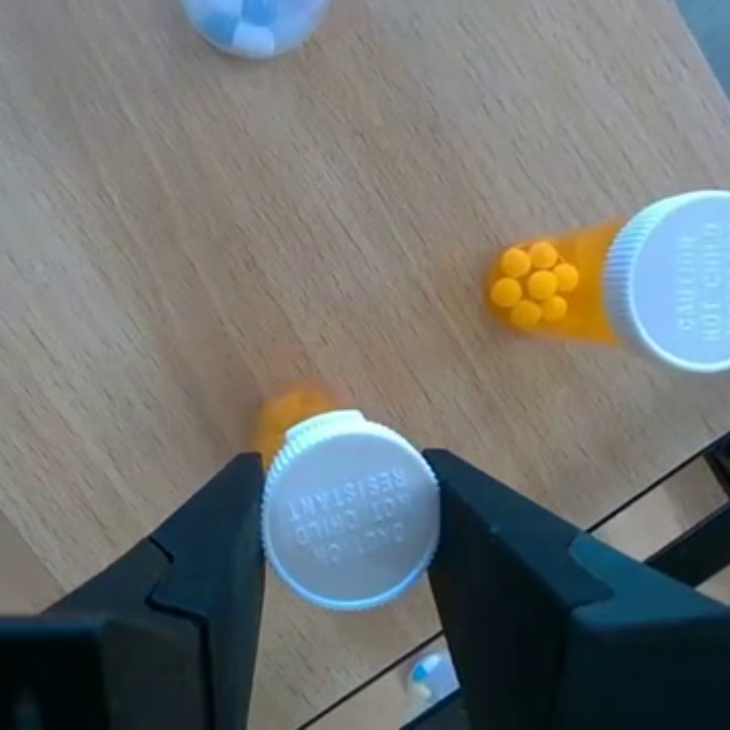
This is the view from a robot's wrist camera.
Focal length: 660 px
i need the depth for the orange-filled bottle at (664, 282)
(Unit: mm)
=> 94 mm
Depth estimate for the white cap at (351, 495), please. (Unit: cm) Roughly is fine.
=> 9 cm
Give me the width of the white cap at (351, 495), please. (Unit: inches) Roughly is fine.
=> 1 in
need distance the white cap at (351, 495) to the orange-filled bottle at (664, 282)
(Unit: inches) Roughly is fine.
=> 2 in
